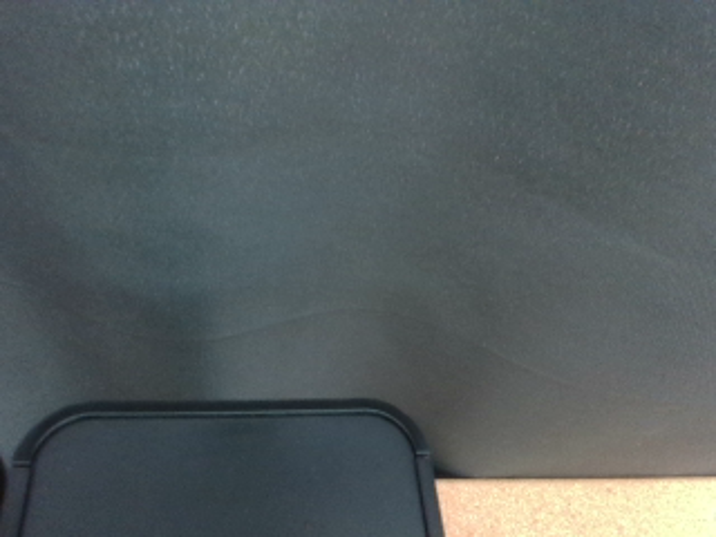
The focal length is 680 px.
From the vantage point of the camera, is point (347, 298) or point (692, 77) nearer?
point (692, 77)

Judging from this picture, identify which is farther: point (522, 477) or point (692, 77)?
point (522, 477)

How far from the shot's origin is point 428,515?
0.204m

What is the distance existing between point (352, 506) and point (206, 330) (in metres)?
0.176

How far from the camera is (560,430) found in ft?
1.488

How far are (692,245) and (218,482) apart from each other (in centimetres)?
21.4

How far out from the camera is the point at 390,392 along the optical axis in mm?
440

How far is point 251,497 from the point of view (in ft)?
0.641

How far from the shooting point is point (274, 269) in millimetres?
324

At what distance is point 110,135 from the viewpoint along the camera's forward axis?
243mm

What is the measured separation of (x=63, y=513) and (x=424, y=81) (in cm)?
17.9

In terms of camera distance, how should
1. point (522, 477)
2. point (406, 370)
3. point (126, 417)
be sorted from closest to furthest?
1. point (126, 417)
2. point (406, 370)
3. point (522, 477)

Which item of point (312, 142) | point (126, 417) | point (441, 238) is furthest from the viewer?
point (441, 238)

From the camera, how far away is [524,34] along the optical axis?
9.07 inches

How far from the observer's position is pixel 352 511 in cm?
19.9

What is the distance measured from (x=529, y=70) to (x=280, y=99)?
88 mm

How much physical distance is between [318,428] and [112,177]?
0.125 m

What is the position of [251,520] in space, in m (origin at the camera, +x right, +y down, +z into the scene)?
(-0.033, 0.070, 0.192)

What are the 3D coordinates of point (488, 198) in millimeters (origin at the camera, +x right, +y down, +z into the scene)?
(51, -30, 294)

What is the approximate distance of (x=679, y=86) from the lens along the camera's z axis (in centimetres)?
23.7

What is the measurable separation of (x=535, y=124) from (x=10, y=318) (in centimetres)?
26.7

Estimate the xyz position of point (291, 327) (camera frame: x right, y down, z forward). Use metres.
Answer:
(-0.042, 0.033, 0.371)

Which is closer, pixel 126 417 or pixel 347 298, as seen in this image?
pixel 126 417
